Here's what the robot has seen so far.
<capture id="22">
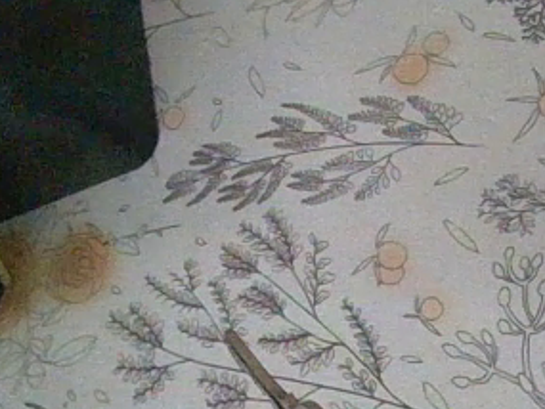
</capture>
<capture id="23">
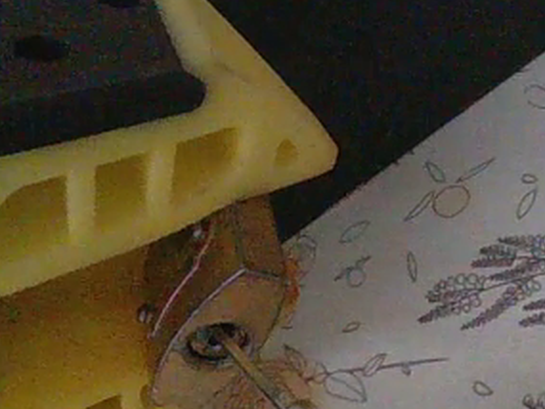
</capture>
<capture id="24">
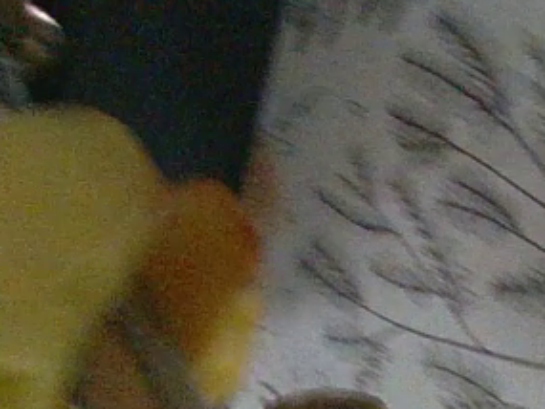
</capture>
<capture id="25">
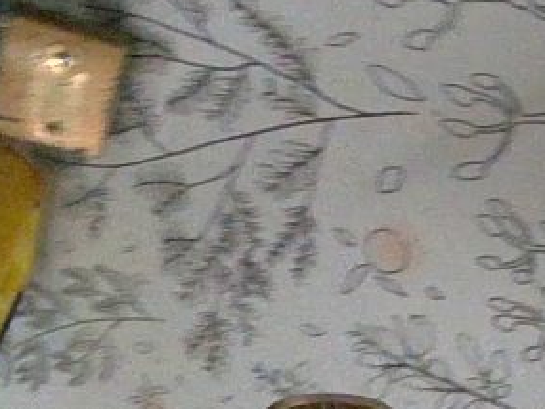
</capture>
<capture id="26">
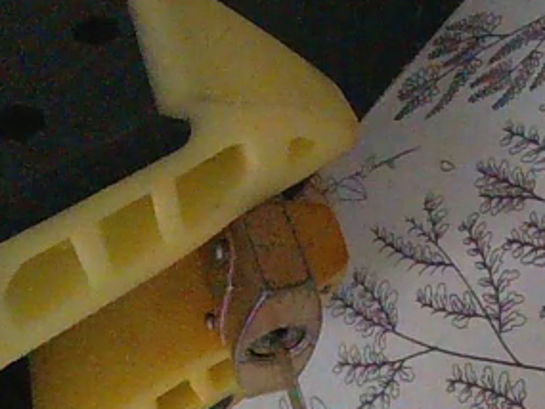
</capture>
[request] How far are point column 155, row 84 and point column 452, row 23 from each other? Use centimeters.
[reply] 10.5
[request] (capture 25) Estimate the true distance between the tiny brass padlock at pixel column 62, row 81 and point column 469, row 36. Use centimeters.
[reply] 9.0
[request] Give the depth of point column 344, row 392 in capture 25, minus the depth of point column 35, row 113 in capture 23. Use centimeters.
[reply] 8.0
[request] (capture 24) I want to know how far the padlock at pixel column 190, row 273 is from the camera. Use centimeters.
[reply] 10.5
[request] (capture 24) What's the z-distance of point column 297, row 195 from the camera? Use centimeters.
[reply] 15.9
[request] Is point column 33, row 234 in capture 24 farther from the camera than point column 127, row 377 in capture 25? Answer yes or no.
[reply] no
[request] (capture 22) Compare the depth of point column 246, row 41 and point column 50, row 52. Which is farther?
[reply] point column 246, row 41
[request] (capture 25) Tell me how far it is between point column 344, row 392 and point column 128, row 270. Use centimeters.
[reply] 6.8
